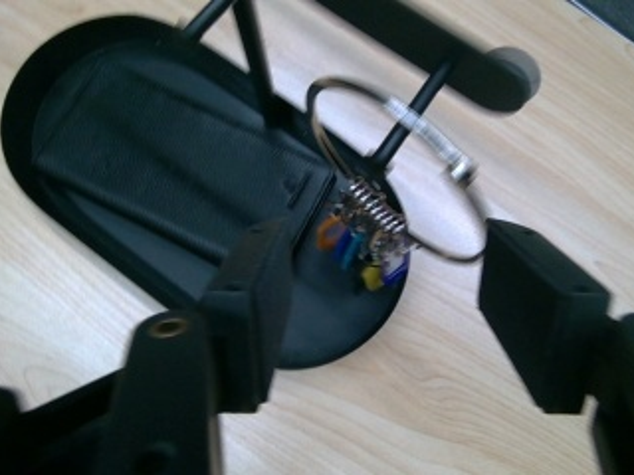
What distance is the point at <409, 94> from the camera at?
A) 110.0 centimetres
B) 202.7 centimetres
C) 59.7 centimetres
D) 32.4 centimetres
D) 32.4 centimetres

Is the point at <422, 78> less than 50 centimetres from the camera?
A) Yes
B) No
A) Yes

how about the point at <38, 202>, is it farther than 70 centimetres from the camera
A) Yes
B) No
B) No

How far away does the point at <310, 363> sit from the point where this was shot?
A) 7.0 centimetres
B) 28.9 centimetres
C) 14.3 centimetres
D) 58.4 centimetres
B) 28.9 centimetres

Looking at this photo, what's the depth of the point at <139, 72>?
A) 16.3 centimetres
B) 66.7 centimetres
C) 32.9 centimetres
C) 32.9 centimetres

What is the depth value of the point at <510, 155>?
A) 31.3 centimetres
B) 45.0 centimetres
A) 31.3 centimetres

